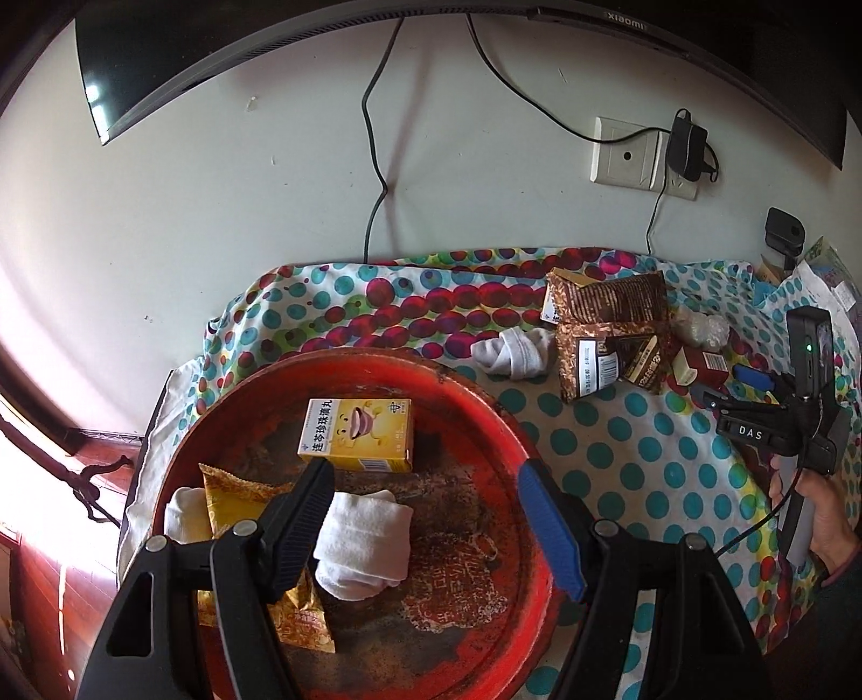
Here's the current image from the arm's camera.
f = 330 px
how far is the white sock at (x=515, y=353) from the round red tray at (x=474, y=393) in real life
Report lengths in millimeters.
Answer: Around 56 mm.
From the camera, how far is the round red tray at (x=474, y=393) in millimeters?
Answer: Around 244 mm.
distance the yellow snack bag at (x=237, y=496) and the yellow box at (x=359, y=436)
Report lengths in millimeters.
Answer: Around 110 mm.
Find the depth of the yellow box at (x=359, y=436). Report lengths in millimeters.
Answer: Around 241 mm.
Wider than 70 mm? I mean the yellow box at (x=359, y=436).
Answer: No.
